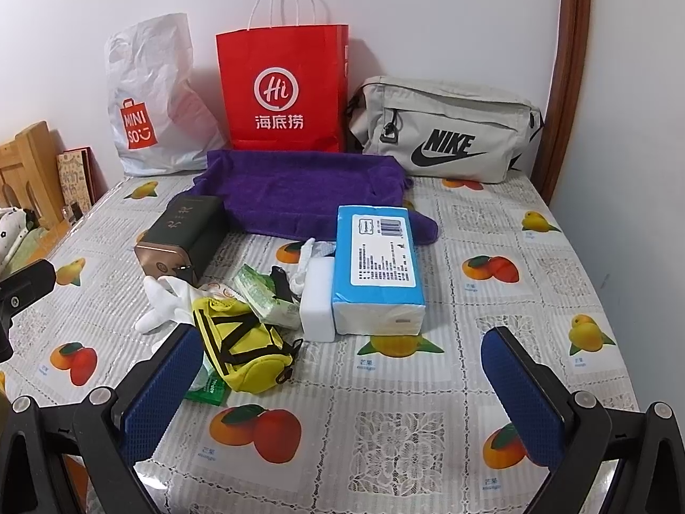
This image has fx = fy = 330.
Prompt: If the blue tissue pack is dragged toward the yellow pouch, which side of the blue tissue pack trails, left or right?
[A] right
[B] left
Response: A

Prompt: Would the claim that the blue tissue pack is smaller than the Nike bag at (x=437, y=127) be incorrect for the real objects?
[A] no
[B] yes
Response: A

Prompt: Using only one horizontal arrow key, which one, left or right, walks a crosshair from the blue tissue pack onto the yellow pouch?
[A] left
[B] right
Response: A

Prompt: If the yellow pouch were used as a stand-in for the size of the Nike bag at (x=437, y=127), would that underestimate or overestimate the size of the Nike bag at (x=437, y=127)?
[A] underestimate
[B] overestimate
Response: A

